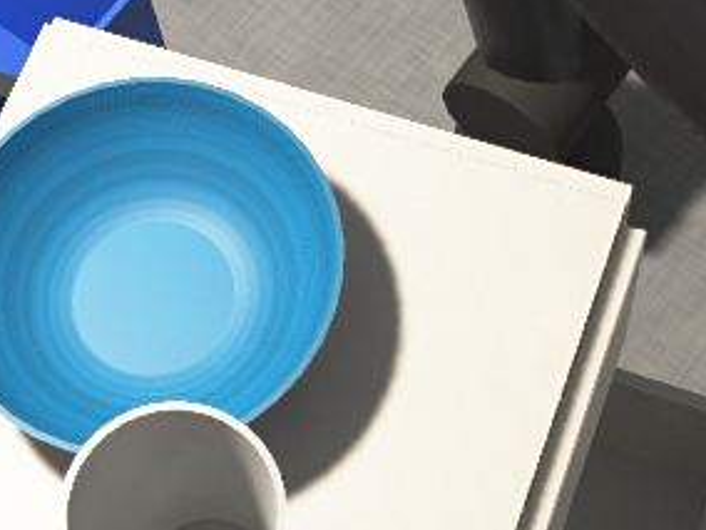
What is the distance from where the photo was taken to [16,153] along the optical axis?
2.669 ft

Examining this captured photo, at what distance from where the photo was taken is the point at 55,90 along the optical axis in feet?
2.86

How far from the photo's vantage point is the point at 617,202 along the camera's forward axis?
0.83 meters

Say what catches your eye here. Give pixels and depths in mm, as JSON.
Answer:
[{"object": "cup", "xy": [177, 526], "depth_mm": 779}]

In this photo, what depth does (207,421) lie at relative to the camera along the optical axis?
0.69 metres

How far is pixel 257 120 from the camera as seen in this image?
809mm
